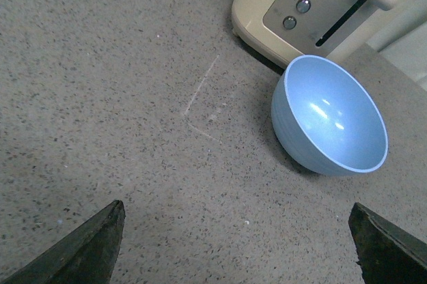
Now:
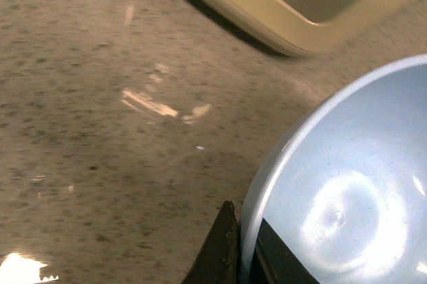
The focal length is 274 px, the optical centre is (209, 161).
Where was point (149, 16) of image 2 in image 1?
[249, 67]
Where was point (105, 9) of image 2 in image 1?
[233, 64]
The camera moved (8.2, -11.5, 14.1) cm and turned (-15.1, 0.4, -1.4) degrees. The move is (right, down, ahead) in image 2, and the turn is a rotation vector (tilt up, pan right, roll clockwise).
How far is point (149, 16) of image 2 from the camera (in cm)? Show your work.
Same point in image 1: (249, 67)
Lens distortion: small
With the camera's turn undone = (249, 67) rotated by (15.1, -0.4, 1.4) degrees = (256, -23)
Disparity in x = 256 - 149 = 107 px
Pixels from centre = 256 - 209 = 47 px
Depth = (focal length · move right - pixels from centre · move ahead) / disparity = (274 · 8.2 - 47 · 14.1) / 107 = (2246.8 - 662.7) / 107 = 1584.1 / 107 = 14.8 cm
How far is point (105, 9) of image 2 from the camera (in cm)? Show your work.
Same point in image 1: (233, 64)
Lens distortion: small
With the camera's turn undone = (233, 64) rotated by (15.1, -0.4, 1.4) degrees = (238, -27)
Disparity in x = 238 - 105 = 133 px
Pixels from centre = 238 - 209 = 29 px
Depth = (focal length · move right - pixels from centre · move ahead) / disparity = (274 · 8.2 - 29 · 14.1) / 133 = (2246.8 - 408.9) / 133 = 1837.9 / 133 = 13.8 cm
